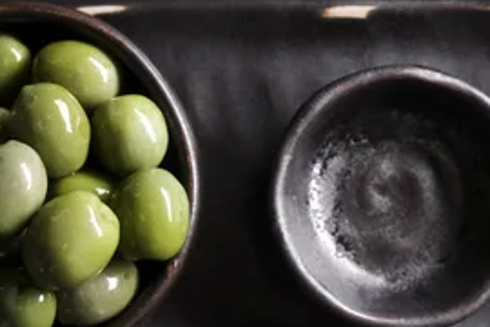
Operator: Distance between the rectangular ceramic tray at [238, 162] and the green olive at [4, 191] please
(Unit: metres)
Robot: About 0.095 m apart.
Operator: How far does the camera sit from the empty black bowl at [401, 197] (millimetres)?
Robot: The empty black bowl at [401, 197] sits about 528 mm away.
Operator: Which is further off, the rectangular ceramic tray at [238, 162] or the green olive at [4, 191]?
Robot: The rectangular ceramic tray is further away.
